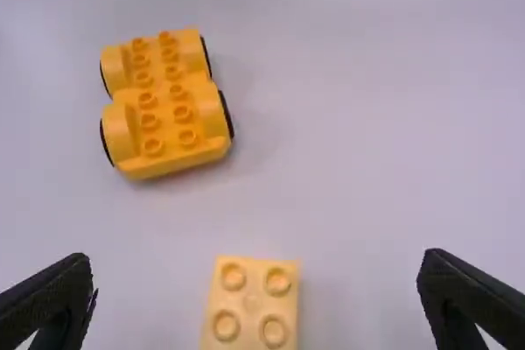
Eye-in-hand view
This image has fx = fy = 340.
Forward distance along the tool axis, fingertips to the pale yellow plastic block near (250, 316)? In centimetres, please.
0.9 cm
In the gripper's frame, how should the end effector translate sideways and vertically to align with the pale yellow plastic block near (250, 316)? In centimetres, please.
0.2 cm to the left and 3.1 cm down
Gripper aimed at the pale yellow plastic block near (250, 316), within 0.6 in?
No
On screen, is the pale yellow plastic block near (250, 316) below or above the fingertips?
Below
